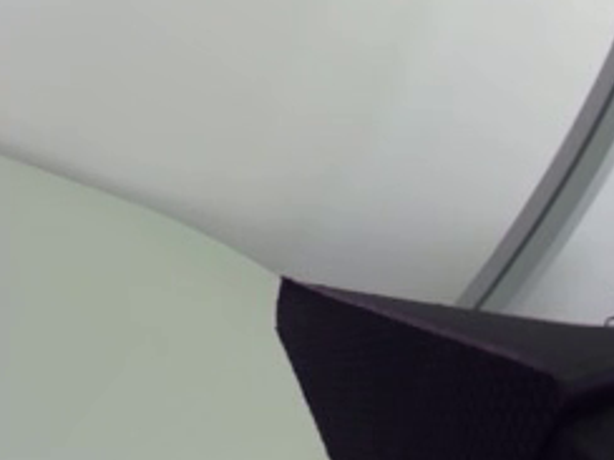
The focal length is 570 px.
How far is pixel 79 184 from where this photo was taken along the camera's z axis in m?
0.682

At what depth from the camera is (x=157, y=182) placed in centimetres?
74.1

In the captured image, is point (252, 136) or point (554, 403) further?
point (252, 136)

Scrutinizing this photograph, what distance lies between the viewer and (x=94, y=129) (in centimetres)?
67.4

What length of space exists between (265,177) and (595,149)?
0.440 m

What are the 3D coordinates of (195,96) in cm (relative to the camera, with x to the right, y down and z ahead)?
(-13.8, -16.6, 69.2)

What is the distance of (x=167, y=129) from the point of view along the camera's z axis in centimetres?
70.4

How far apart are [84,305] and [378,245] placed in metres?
0.518

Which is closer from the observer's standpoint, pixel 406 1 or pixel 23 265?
pixel 23 265

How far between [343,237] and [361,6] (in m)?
0.346

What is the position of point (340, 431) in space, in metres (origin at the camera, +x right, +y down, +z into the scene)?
(0.007, 0.033, 0.090)

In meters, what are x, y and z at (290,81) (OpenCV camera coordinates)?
(-0.017, -0.188, 0.720)

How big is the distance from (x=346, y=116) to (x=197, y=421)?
1.494 ft

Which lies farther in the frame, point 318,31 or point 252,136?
point 252,136

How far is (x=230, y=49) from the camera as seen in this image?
2.204 ft

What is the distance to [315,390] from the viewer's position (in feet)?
0.323

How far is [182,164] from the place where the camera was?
0.738 metres

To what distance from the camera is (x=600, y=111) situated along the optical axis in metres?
0.611

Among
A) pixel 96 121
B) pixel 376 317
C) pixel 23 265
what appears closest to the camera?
pixel 376 317

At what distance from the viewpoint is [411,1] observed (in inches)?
27.97

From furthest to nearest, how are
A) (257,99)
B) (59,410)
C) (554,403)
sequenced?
1. (257,99)
2. (59,410)
3. (554,403)

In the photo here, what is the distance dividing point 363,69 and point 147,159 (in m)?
0.312

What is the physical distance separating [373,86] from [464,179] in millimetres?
240
